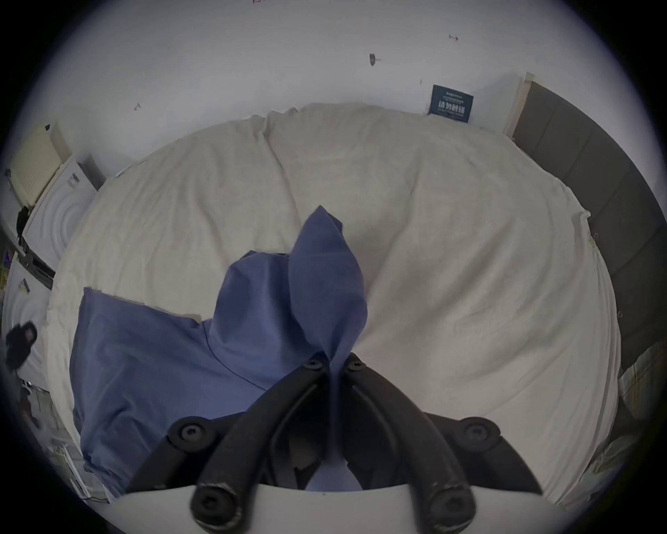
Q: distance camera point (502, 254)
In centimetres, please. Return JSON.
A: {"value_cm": 20.2}
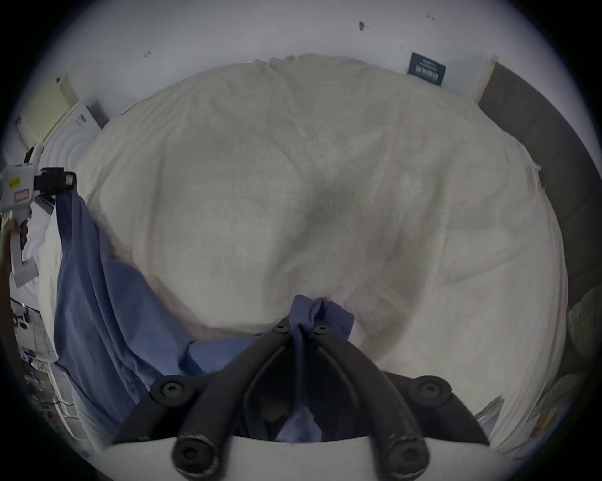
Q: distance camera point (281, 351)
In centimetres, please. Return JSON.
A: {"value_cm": 7.3}
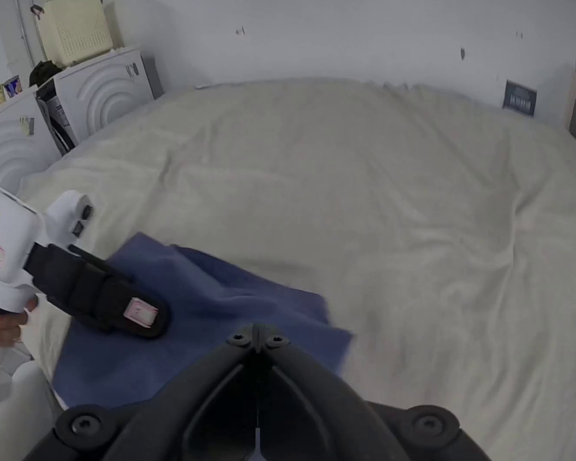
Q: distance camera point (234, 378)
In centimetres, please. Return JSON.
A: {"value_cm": 6.8}
